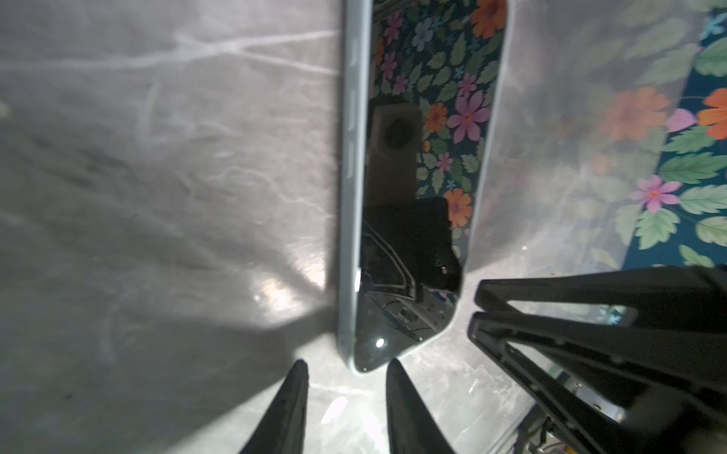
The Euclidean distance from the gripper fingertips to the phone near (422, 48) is 4.7 in.
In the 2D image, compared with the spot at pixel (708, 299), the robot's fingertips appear lower.
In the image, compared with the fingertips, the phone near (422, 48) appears higher.
